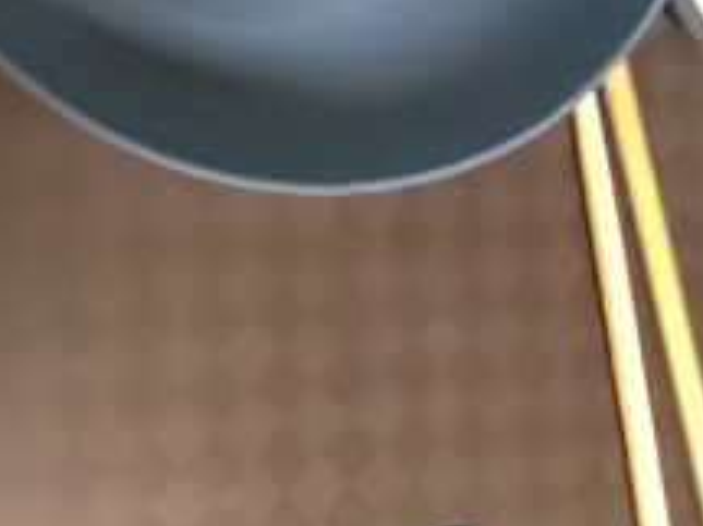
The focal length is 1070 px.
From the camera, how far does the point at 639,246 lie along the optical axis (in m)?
0.309

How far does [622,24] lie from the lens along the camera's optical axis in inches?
9.98

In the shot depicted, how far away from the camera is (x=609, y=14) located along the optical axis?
0.853 ft

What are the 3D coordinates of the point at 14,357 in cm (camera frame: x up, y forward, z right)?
(-2.2, 24.0, -7.9)

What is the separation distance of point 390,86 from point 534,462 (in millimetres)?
108

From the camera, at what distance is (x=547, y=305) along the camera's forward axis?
30.1cm

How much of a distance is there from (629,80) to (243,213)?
117mm

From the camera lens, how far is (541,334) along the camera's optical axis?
30.0 cm

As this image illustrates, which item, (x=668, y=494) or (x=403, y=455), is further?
(x=668, y=494)

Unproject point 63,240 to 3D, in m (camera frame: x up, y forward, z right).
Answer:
(0.005, 0.245, -0.068)

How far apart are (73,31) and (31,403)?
0.088 m

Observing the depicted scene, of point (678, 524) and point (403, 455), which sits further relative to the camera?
point (678, 524)

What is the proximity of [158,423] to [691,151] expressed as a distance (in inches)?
6.58

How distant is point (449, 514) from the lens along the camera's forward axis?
29.0 centimetres

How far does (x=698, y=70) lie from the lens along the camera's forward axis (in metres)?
0.317

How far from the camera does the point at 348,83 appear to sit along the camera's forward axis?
0.271m

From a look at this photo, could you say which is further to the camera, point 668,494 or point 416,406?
point 668,494

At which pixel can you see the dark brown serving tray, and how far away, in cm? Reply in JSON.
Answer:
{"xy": [207, 436], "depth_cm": 26.1}
